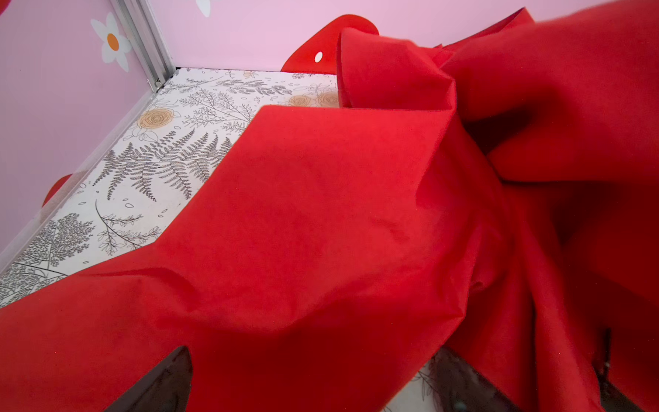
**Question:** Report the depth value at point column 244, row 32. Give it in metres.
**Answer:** 0.362 m.

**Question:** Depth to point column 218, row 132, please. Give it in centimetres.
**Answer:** 27.5 cm.

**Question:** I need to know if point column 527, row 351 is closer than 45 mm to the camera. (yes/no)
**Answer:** No.

